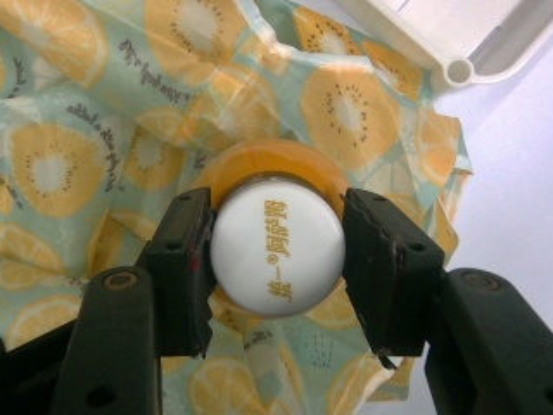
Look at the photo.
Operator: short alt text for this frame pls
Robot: Gripper jaws around a white-capped bottle on fruit-print wrapping
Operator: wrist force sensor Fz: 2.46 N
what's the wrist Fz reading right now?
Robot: 2.46 N
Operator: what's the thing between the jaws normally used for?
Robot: It's a capped bottle, normally used to hold and pour a drink or other liquid.
Operator: I need the actual distance from the surface at column 6, row 327 to the surface at column 173, row 395, not the on-screen one. Measure in inches.
Robot: About 3.5 in, straight-line.
Operator: how far away is the surface at column 173, row 395 from the camera in this shot
Measure in inches.
Robot: It's about 6.7 in away.
Operator: Find the real distance, not the image one, between the surface at column 220, row 139 and the round white cap @ column 277, row 249. Measure in inches.
Robot: approx 3.7 in
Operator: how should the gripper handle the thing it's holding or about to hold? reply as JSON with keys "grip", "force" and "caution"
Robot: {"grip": "close evenly on opposite sides", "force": "light to moderate", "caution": "keep it upright and don't twist the top while lifting"}
